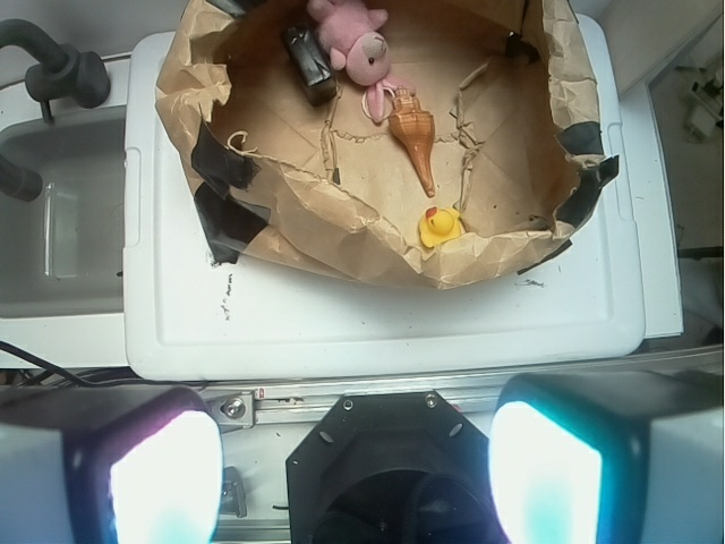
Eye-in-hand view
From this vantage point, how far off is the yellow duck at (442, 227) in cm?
I'd say 28.8 cm.

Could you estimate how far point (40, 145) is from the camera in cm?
Approximately 33.9 cm.

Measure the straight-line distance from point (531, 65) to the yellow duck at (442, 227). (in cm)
I'd say 14.7 cm.

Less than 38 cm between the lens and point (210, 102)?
yes

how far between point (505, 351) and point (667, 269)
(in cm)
Looks like 15.6 cm.

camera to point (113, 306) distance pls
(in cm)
Close to 31.1 cm.

